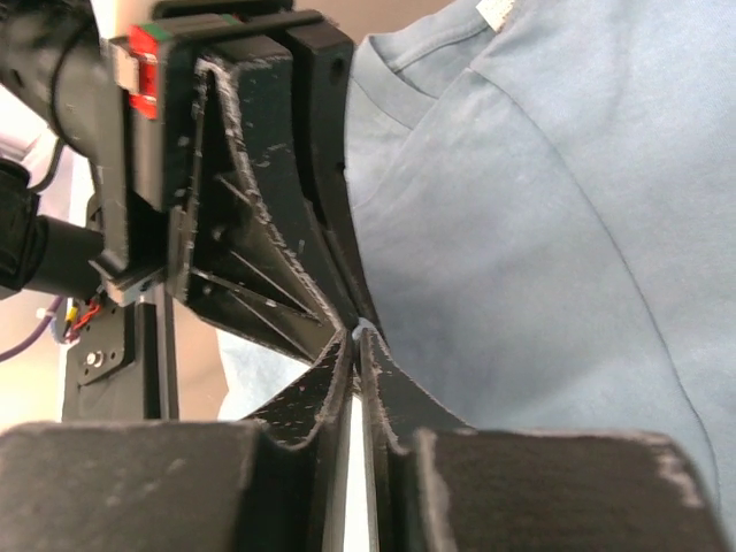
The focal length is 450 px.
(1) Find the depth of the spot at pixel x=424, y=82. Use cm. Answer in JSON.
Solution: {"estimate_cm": 25.3}
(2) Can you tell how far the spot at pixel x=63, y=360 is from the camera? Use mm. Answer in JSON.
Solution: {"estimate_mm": 428}
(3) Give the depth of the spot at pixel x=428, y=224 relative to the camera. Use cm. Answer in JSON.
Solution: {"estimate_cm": 23.0}
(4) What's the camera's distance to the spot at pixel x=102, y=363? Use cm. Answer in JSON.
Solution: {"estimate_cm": 37.1}
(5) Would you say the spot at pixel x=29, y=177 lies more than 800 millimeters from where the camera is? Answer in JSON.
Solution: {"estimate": false}
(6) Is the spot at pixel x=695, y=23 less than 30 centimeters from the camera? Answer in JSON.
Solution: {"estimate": true}
